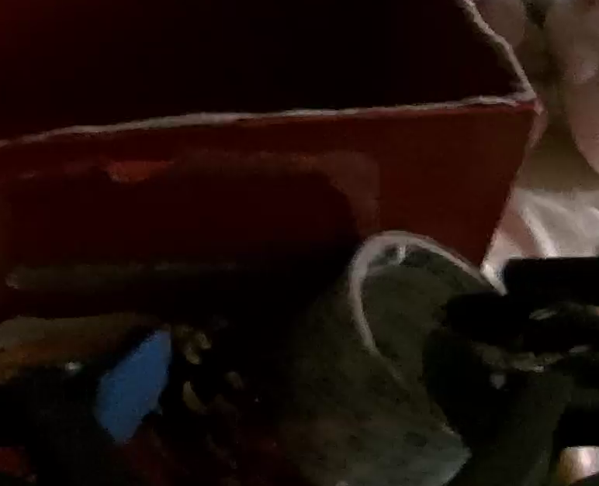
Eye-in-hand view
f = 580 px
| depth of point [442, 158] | 175 mm |
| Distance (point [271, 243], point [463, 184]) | 67 mm |
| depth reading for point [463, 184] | 185 mm |
